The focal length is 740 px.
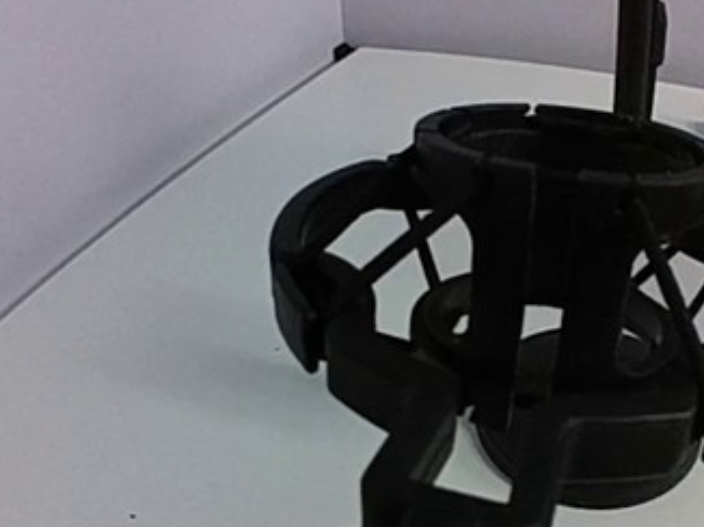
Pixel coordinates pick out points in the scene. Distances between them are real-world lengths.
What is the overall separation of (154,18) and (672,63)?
0.546 metres

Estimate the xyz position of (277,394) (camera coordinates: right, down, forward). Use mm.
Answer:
(-38, 66, 370)

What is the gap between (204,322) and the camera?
427 millimetres

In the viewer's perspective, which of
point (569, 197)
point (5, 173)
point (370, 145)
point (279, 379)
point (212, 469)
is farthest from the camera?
point (370, 145)

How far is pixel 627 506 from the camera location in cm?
28.8

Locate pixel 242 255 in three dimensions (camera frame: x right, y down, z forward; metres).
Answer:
(-0.072, -0.005, 0.486)

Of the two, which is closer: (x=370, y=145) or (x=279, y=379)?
(x=279, y=379)

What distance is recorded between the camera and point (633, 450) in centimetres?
9.1

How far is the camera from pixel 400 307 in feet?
1.369

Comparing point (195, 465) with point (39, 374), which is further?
point (39, 374)

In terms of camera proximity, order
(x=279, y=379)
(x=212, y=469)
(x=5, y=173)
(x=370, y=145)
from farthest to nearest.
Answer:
(x=370, y=145), (x=5, y=173), (x=279, y=379), (x=212, y=469)

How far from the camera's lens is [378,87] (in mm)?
737

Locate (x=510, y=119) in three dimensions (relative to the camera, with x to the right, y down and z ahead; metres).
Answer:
(0.032, -0.030, 0.148)

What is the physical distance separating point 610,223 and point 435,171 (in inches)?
1.31

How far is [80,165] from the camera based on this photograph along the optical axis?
0.538 meters

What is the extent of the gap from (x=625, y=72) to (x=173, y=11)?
0.464 m

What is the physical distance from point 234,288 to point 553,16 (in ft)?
1.756

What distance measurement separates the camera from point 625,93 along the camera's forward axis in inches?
9.63

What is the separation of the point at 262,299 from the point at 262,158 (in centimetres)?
20.4

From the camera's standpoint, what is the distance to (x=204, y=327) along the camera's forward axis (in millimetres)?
424

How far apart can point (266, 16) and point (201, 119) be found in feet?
0.486

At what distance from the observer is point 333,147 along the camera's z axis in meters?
0.617

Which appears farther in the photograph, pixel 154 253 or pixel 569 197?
pixel 154 253
